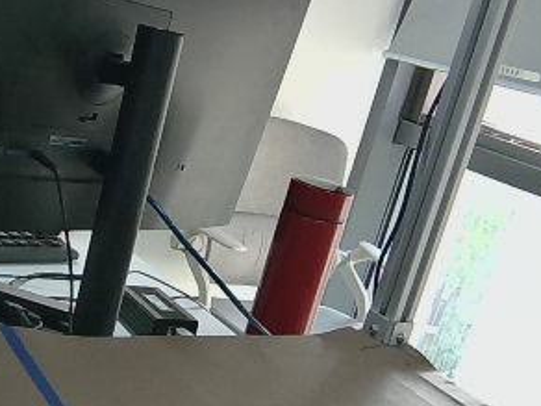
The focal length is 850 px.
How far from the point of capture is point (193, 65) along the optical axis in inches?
30.30

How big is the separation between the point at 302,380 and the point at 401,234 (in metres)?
0.20

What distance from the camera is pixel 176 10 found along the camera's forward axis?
727 millimetres

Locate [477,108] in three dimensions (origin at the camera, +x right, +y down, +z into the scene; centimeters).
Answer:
(18.4, -8.5, 80.4)

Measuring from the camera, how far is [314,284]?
0.85 metres

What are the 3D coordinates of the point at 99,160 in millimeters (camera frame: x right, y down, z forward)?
(-151, -38, 741)

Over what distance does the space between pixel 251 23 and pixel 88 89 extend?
18.1cm

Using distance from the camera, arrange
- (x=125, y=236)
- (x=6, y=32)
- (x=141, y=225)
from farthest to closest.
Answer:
(x=141, y=225) > (x=125, y=236) > (x=6, y=32)

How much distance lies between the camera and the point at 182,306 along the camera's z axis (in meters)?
0.93

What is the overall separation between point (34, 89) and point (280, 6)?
0.27m

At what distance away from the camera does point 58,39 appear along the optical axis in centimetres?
65.7

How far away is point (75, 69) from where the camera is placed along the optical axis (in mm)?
681

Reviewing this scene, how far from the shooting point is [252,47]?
81.5 cm

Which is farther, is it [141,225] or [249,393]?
[141,225]

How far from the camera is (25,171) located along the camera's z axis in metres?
0.69

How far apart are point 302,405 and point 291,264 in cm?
20.4

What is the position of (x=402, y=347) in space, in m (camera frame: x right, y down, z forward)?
(0.124, 0.138, 0.840)

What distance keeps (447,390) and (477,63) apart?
11.54 inches

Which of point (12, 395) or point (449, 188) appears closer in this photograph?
point (12, 395)

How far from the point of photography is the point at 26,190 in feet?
2.31

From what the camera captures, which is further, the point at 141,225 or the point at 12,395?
the point at 141,225

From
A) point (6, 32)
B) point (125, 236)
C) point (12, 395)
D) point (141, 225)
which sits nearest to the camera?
point (12, 395)

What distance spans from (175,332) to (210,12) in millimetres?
302
